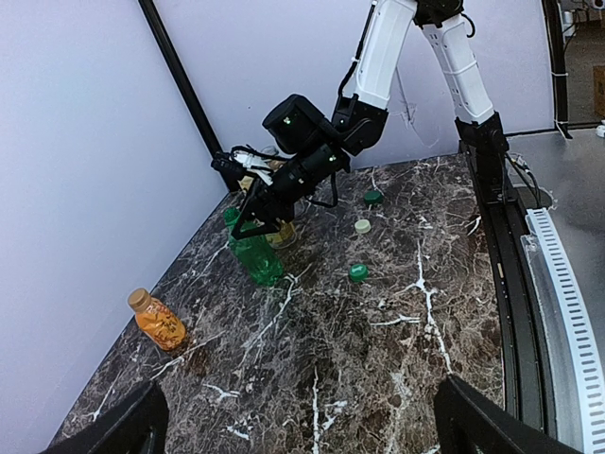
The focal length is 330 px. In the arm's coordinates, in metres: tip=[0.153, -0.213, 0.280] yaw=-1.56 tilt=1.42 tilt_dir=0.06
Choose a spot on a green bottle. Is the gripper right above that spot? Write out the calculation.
Green bottle: at (252, 251)
Going straight down, the gripper lands: below the picture
Error right in the picture: about -0.145 m
Error up in the picture: about 0.380 m
Picture right, in the arm's axes = (cos(yaw), sin(yaw)) = (cos(-1.56), sin(-1.56)) = (0.011, -1.000)
Picture up, in the arm's axes = (-sin(yaw), cos(yaw)) = (1.000, 0.011)
Move = error right * picture right + error up * picture up = -0.145 * (0.011, -1.000) + 0.380 * (1.000, 0.011) = (0.378, 0.149) m
Goal = tip + move = (0.153, -0.213) + (0.378, 0.149) = (0.531, -0.064) m
Length of the move = sqrt(0.378^2 + 0.149^2) = 0.406 m
Lined up (within 0.02 m)? 0.406 >= 0.02, so no
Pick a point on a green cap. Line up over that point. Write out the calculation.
Green cap: at (357, 273)
Going straight down, the gripper lands: below the picture
Error right in the picture: about 0.010 m
Error up in the picture: about 0.340 m
Picture right, in the arm's axes = (cos(yaw), sin(yaw)) = (cos(-1.56), sin(-1.56)) = (0.011, -1.000)
Picture up, in the arm's axes = (-sin(yaw), cos(yaw)) = (1.000, 0.011)
Move = error right * picture right + error up * picture up = 0.010 * (0.011, -1.000) + 0.340 * (1.000, 0.011) = (0.340, -0.006) m
Goal = tip + move = (0.153, -0.213) + (0.340, -0.006) = (0.493, -0.219) m
Length of the move = sqrt(0.340^2 + (-0.006)^2) = 0.340 m
Already lined up (within 0.02 m)? 0.340 >= 0.02, so no
